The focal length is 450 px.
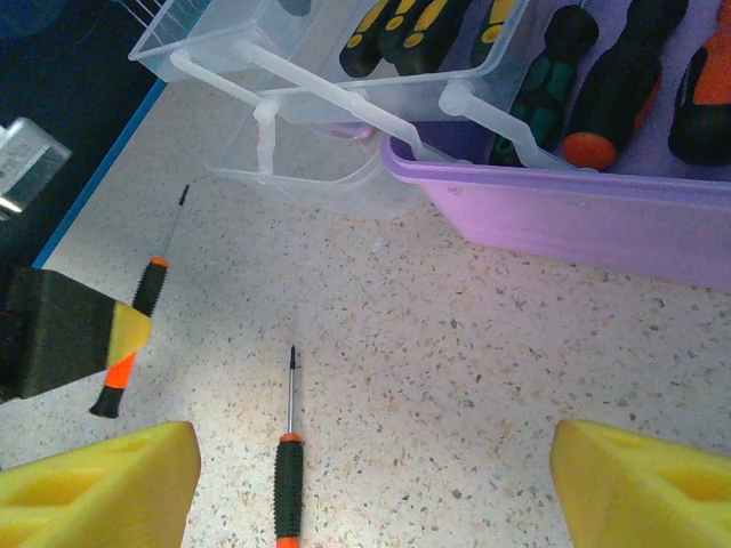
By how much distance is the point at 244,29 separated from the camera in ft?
0.55

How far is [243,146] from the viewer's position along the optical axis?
362 mm

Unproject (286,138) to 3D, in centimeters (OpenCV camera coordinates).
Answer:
(-6.6, -11.4, 36.4)

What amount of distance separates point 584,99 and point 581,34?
5.2 centimetres

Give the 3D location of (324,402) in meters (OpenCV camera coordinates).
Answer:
(-0.022, 0.065, 0.233)

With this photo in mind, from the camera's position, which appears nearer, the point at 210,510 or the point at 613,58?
the point at 613,58

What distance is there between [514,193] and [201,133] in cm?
39.5

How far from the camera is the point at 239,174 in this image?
0.27 metres

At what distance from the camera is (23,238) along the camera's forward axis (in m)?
0.57

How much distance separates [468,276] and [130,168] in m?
0.46

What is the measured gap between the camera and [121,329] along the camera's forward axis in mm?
231

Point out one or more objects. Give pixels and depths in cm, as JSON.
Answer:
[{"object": "table", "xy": [480, 377], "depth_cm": 19.6}]

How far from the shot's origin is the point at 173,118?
517 millimetres

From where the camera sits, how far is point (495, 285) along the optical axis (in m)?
0.21

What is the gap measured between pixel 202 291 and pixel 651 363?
0.29m

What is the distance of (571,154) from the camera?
0.646 ft

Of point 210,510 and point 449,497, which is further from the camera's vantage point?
point 210,510

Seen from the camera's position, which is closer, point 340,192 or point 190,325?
point 340,192
